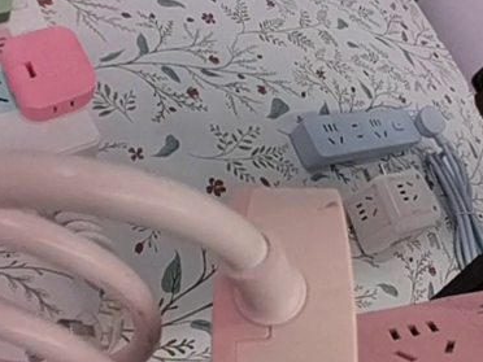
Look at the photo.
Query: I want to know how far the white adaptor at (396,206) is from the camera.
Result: 372 mm
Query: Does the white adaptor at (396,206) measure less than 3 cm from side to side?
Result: Nope
